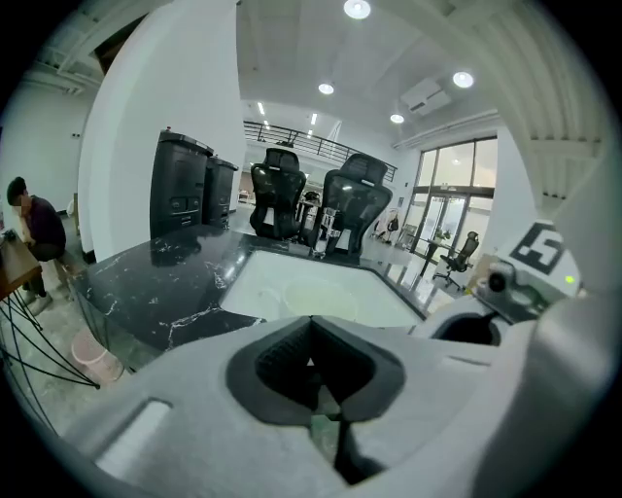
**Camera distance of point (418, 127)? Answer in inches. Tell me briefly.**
Point (418, 127) lies at roughly 156.4 inches from the camera.

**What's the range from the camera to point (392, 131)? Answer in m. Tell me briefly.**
Seen from the camera, point (392, 131) lies at a depth of 4.533 metres.

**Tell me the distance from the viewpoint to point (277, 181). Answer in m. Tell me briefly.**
The camera sees point (277, 181) at a depth of 1.155 metres.

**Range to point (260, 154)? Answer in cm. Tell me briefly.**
In camera coordinates, point (260, 154) has a depth of 457.4 centimetres.

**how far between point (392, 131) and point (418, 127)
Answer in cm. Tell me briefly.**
The distance of point (392, 131) from point (418, 127) is about 107.1 centimetres.

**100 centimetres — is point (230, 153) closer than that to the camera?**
nope

